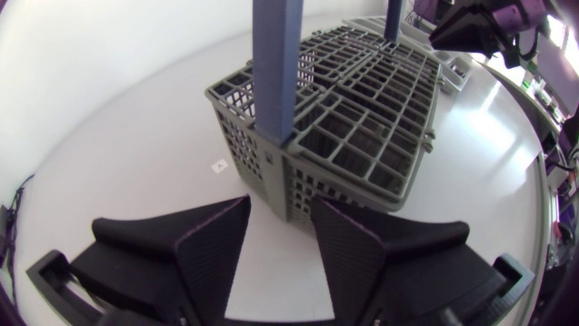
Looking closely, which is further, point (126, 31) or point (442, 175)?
point (126, 31)

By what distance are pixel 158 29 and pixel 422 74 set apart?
0.539 metres

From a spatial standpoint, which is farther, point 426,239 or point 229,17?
point 229,17

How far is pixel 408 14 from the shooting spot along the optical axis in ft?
3.182

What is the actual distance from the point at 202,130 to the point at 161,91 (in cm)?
18.7

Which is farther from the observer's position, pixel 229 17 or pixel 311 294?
pixel 229 17

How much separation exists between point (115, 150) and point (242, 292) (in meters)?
0.303

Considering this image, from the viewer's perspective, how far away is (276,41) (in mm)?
72

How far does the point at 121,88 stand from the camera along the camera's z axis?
364mm

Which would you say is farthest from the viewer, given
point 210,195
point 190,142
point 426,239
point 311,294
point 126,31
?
point 126,31

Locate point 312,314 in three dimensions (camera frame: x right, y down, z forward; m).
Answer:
(0.022, 0.135, 0.146)

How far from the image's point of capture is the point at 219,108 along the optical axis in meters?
0.137

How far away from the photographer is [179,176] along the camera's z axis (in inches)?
9.13

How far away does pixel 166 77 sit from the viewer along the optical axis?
0.387 metres

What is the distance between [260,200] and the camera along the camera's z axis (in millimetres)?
214

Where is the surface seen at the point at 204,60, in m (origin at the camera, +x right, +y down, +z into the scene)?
(-0.203, -0.245, 0.422)

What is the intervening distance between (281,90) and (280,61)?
0.55 inches

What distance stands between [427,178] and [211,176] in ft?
0.894

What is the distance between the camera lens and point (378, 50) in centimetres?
16.7

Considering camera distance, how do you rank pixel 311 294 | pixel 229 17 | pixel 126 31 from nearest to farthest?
pixel 311 294 < pixel 126 31 < pixel 229 17

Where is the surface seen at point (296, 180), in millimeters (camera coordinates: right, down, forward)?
(4, 11, 125)

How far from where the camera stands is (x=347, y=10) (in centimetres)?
75.3

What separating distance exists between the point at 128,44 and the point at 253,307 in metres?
0.555
